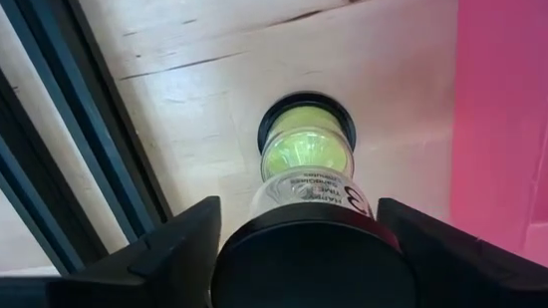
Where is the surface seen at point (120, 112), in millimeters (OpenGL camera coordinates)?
(-74, 20, -155)

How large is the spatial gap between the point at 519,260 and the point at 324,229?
0.135 feet

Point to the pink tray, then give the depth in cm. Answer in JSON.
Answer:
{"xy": [516, 129], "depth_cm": 14.7}

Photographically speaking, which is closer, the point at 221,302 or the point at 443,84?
the point at 221,302

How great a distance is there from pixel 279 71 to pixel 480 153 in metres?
0.10

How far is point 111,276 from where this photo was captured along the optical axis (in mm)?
57

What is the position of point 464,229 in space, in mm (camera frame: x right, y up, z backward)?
(102, -41, -173)

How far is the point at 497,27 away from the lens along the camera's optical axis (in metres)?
0.13

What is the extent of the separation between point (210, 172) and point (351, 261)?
12.0cm

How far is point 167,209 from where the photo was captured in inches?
7.17

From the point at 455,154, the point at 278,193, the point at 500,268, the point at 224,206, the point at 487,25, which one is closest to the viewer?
the point at 500,268

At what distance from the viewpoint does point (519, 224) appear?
0.17 metres

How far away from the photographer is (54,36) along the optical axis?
12.9cm

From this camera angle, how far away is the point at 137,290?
0.174 ft

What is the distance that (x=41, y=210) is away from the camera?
0.17 meters

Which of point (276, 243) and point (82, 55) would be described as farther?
point (82, 55)

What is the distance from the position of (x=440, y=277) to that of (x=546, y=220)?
14.0 cm

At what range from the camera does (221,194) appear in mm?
178
